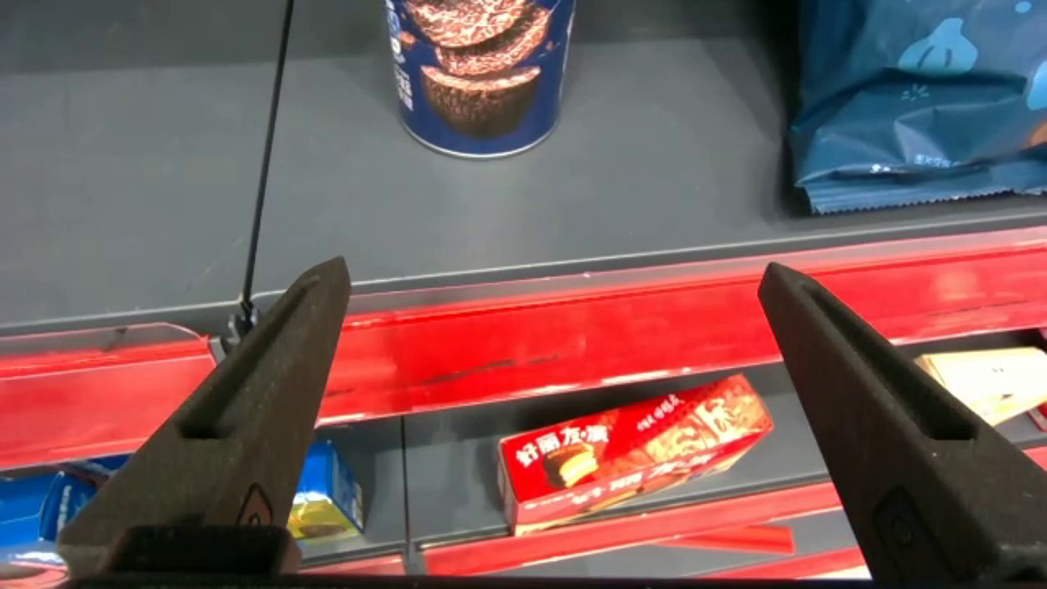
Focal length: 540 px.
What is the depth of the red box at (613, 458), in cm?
48.1
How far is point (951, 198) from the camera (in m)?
0.204
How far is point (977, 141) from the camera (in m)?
0.173
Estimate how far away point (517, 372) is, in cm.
18.9
